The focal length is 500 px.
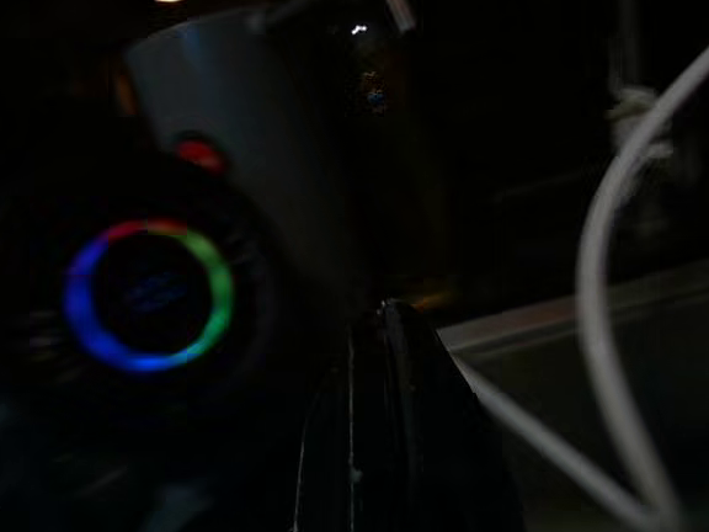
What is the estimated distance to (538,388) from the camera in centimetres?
35.5

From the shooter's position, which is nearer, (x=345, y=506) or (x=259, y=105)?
(x=345, y=506)

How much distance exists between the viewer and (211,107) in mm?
311

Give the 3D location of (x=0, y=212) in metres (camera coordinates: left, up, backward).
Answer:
(0.146, 0.022, -0.202)

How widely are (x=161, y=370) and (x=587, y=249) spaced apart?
0.725 ft

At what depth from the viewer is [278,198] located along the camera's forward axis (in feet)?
1.064

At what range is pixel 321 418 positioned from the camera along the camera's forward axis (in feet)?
0.261

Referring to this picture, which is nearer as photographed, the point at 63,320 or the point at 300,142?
the point at 63,320

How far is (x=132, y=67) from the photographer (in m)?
0.315

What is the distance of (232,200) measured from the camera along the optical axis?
26.4cm

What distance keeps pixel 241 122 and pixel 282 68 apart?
0.047 m

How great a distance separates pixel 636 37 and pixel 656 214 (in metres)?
0.132

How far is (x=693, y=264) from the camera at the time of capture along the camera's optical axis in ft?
1.204

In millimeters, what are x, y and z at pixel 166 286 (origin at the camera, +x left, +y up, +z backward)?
(89, -9, -235)

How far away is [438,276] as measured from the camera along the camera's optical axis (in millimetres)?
406

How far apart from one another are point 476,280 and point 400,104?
0.515 ft

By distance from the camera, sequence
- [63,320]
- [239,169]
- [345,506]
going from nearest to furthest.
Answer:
[345,506] < [63,320] < [239,169]

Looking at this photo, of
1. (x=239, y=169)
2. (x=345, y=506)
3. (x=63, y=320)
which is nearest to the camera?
(x=345, y=506)

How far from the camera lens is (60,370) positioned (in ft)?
0.681

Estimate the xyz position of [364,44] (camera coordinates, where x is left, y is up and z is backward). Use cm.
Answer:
(-0.8, 16.3, -36.3)

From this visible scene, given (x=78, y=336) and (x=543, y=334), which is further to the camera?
(x=543, y=334)

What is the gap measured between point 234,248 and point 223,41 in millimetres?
143

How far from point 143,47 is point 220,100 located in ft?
0.194
